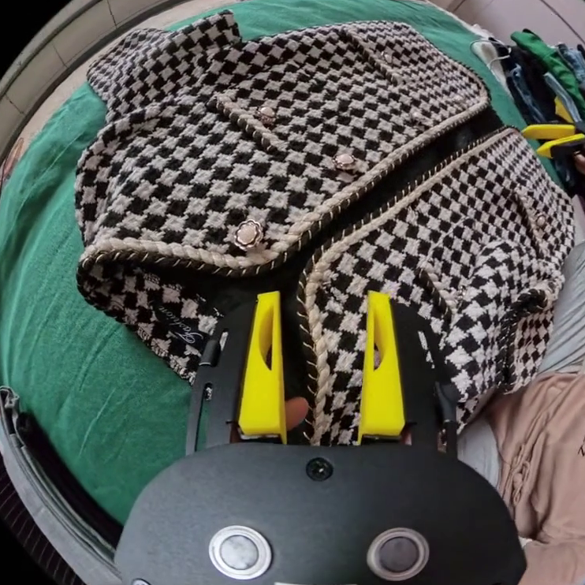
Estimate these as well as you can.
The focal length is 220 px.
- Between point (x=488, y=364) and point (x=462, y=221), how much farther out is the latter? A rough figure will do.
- Behind point (x=488, y=364), at a greater camera distance, sits point (x=462, y=221), by 6 centimeters.
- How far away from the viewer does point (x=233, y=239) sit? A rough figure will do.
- The z-distance from the camera to point (x=233, y=239) is 21 centimeters.
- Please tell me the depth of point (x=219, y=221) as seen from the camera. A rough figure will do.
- From where the picture was taken, point (x=219, y=221) is about 21 centimeters away.
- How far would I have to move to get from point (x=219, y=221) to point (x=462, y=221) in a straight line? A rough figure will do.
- The straight-line distance between point (x=219, y=221) and point (x=462, y=221) is 30 centimeters.
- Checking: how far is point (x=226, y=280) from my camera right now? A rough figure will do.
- Seen from the camera, point (x=226, y=280) lies at a depth of 21 centimeters.
